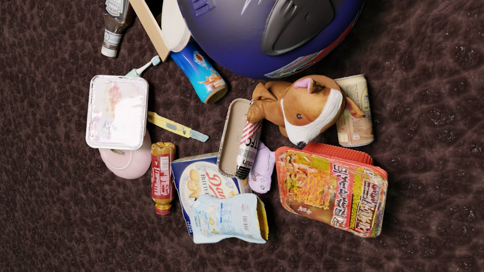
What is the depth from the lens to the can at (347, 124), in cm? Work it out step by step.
Edges: (348, 76), (357, 146)
Actual size across the view ≈ 12.0 cm
Size in the image = √((357 − 348)² + (146 − 76)²) = 71 px
Focal length ≈ 350 px
Depth = focal length × actual size / size in the image = 350 × 12.0 / 71 = 59.2 cm
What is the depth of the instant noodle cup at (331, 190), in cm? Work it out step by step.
Edges: (278, 188), (387, 188)
Actual size across the view ≈ 19.1 cm
Size in the image = 387 − 278 = 109 px
Depth = focal length × actual size / size in the image = 350 × 19.1 / 109 = 61.3 cm
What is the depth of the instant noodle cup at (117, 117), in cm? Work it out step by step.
Edges: (117, 75), (117, 150)
Actual size across the view ≈ 18.0 cm
Size in the image = 150 − 75 = 75 px
Depth = focal length × actual size / size in the image = 350 × 18.0 / 75 = 84.0 cm
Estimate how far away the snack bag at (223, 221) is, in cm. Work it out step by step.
Edges: (189, 218), (266, 218)
Actual size across the view ≈ 16.2 cm
Size in the image = 266 − 189 = 77 px
Depth = focal length × actual size / size in the image = 350 × 16.2 / 77 = 73.6 cm
